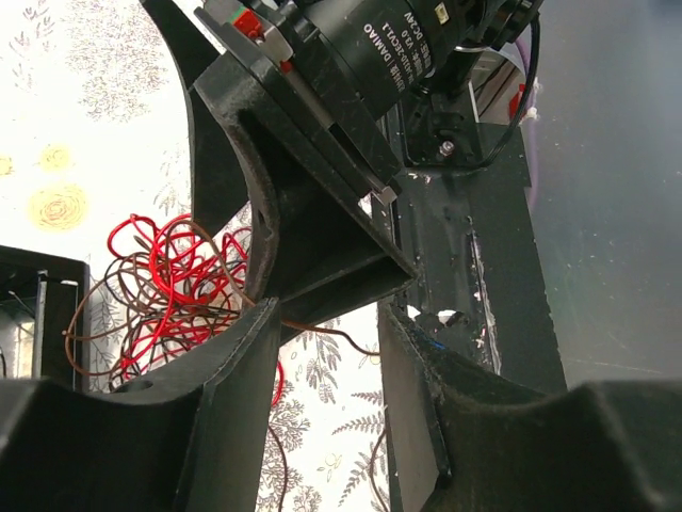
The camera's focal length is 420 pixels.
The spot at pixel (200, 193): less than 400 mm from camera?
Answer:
Yes.
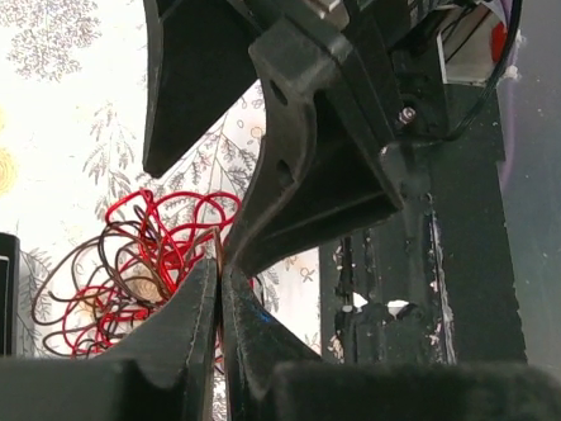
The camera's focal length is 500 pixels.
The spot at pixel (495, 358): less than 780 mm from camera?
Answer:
Yes.
